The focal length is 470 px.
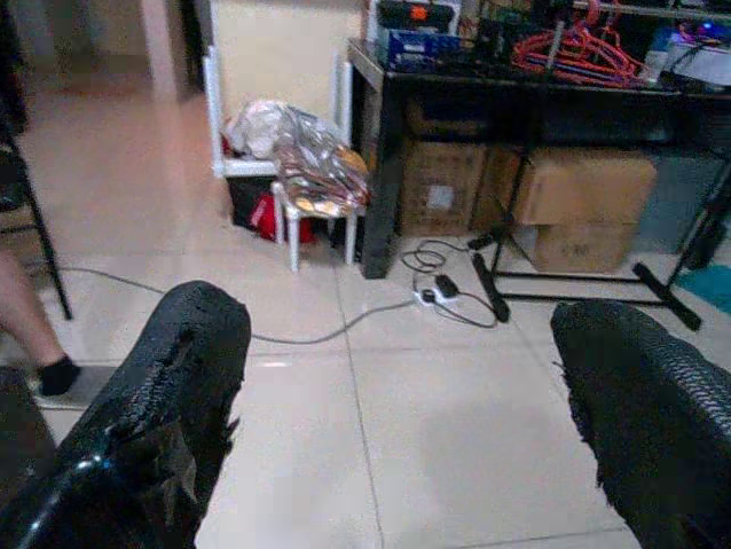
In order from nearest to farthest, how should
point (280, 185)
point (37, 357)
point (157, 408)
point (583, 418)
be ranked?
point (157, 408)
point (583, 418)
point (37, 357)
point (280, 185)

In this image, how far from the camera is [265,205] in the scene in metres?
1.646

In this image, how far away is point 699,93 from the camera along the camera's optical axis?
1319 millimetres

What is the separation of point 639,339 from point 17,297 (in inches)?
49.93

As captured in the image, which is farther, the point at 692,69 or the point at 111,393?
the point at 692,69

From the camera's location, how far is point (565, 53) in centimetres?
118.5

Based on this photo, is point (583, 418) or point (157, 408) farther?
point (583, 418)

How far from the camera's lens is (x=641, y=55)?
126.4cm

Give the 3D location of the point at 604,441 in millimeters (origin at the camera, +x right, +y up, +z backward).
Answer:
(46, -32, -89)

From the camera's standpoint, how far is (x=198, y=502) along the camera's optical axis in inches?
2.93

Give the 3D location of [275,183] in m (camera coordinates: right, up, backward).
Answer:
(-0.301, 0.303, -1.562)

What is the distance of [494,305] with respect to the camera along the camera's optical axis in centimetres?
145.1

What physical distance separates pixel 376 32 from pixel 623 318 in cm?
176.7

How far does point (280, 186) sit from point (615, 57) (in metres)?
1.006

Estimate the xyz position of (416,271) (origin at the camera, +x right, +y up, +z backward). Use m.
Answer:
(0.175, 0.012, -1.606)

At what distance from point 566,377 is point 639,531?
33 mm

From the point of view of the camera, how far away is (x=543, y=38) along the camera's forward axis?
1224mm

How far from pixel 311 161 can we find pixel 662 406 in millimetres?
1309

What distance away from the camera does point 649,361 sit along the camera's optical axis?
71 millimetres

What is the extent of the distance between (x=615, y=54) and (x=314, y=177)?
838 mm

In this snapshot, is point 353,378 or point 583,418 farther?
point 353,378

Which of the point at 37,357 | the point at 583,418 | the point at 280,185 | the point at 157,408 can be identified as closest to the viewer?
the point at 157,408

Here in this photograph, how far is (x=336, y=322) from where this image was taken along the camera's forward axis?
53.78 inches
